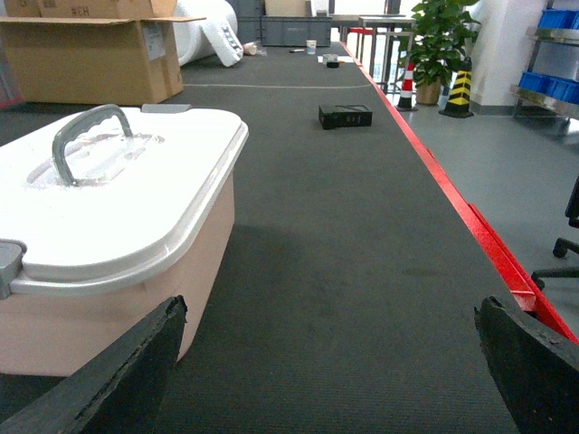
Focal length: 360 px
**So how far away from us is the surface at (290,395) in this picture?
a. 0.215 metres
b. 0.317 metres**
b

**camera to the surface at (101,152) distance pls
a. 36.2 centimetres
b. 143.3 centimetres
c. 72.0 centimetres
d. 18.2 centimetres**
a

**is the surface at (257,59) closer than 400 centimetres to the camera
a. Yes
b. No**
a

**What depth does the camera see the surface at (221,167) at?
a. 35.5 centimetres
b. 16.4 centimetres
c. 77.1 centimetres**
a

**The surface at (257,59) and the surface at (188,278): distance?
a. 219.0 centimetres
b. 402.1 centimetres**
a

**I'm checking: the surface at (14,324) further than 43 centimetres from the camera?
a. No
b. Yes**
a

